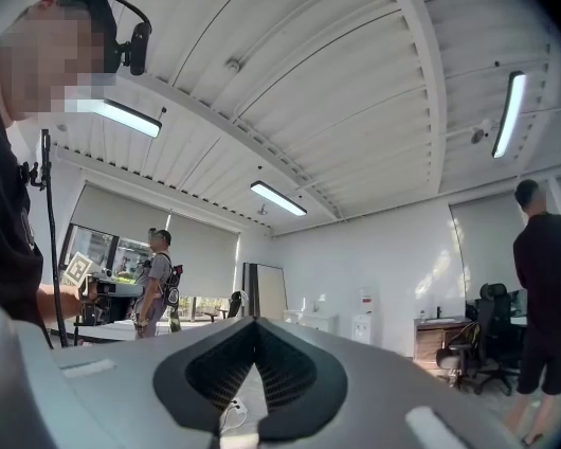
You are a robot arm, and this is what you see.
Query: depth from camera for the spot at pixel (287, 299)
Measure in m. Roughly is fine. Answer in JSON.
Result: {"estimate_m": 3.9}
Query: the cabinet located at (307, 318) vs the spot at pixel (330, 204), which is further away
Answer in JSON.
Result: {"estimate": "spot at pixel (330, 204)"}
Query: Has the spot at pixel (131, 191) got more than 5 m of space between it and the camera? Answer in JSON.
Result: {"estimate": false}
Query: What's the distance to the spot at pixel (193, 201) from the camera position in m? Roughly is fine. Answer in JSON.
Result: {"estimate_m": 3.1}
Query: how far between the spot at pixel (282, 218) and the cabinet located at (307, 318)
Measure in m. Roughly is fine. Answer in JSON.
Result: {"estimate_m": 2.4}
Query: Is the separation between the spot at pixel (282, 218) and the camera under 9 m? Answer in JSON.
Result: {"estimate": true}
Query: Find which of the spot at pixel (338, 292) and the spot at pixel (251, 238) lies farther from the camera. Answer in JSON.
Result: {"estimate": "spot at pixel (251, 238)"}
